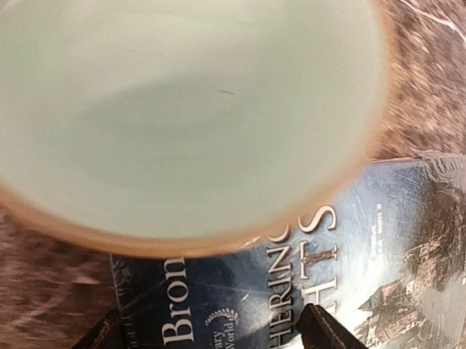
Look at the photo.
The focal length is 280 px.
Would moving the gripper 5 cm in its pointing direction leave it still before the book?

no

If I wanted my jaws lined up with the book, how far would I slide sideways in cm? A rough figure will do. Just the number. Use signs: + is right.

+7

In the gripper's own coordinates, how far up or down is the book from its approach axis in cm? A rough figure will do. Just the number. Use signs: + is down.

-1

